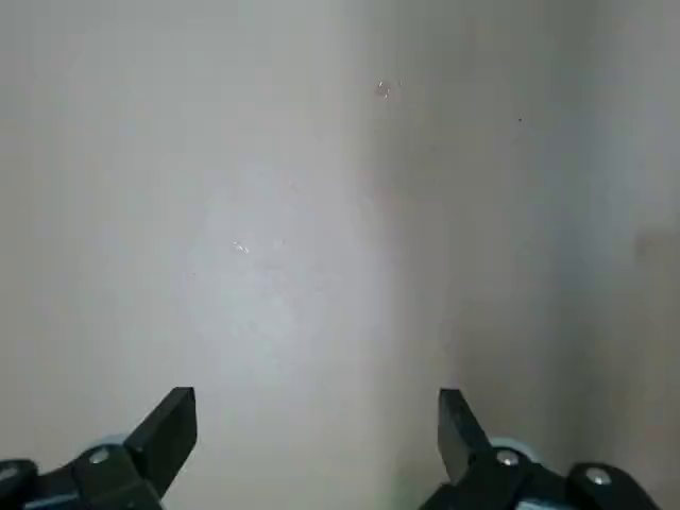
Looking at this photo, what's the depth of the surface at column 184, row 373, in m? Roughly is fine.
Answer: 0.59
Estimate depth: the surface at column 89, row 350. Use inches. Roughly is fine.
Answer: 23
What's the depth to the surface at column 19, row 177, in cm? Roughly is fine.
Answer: 53
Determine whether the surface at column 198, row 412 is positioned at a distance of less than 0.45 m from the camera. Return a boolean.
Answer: false
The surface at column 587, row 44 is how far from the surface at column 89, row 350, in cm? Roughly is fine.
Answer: 77
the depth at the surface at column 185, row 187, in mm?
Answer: 532
